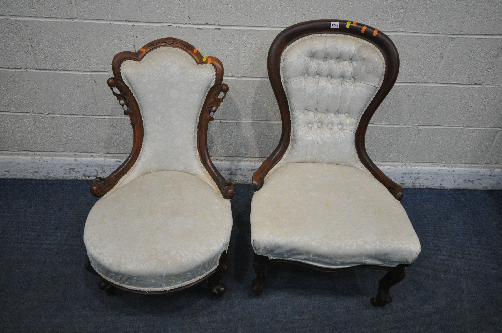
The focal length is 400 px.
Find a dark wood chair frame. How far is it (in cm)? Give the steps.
Location: (360, 132)
Endpoints: (330, 19), (334, 270)
Span in the image = √((334 - 330)² + (270 - 19)²) = 251 px
Physical span ≈ 82.1 cm
Depth = focal length · physical span / span in the image = 400 · 82.1 / 251 = 130.8 cm
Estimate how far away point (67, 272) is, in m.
1.408
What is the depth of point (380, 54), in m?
1.304
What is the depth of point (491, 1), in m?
1.441
